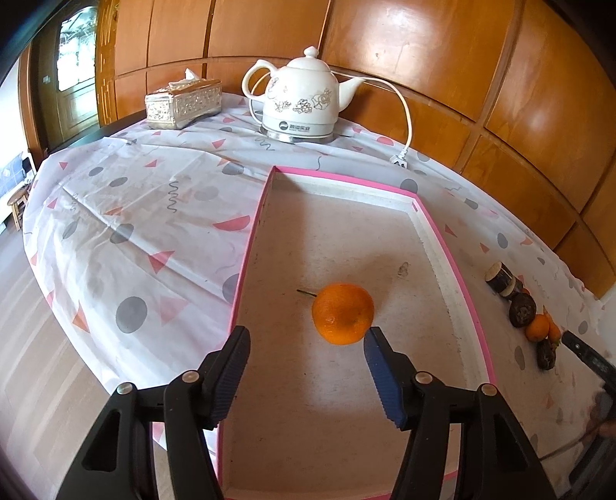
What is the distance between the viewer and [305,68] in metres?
0.310

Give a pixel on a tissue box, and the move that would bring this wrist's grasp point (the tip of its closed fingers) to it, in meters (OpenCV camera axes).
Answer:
(183, 102), offset (-0.266, -0.394, 0.237)

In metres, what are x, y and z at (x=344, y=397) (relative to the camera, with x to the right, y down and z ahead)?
(0.025, 0.084, 0.136)

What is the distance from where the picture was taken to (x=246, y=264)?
161 millimetres

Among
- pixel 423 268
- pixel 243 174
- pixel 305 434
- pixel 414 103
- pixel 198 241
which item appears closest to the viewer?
pixel 305 434

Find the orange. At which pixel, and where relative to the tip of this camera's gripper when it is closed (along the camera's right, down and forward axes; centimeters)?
(343, 313), offset (2.2, -0.7, 0.8)

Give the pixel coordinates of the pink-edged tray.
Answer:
[449,265]

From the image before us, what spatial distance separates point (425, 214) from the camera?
0.253m

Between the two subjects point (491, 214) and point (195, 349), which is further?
point (491, 214)

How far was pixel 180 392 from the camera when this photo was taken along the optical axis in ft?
0.205

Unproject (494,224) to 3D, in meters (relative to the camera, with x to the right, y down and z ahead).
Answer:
(0.354, -0.082, 0.335)

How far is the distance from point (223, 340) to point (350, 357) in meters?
0.088

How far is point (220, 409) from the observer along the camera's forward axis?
6.7cm

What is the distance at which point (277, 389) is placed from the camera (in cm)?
13.3

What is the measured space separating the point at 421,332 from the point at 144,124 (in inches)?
28.37

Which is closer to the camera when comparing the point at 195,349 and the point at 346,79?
the point at 195,349

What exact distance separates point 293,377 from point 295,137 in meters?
0.402

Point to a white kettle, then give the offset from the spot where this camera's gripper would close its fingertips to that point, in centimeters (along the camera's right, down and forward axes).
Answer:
(304, 104), offset (-0.2, -31.9, 20.9)

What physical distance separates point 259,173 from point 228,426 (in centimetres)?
28.8

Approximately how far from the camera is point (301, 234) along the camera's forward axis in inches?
8.91

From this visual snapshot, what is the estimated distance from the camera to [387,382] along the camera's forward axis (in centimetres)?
7.8
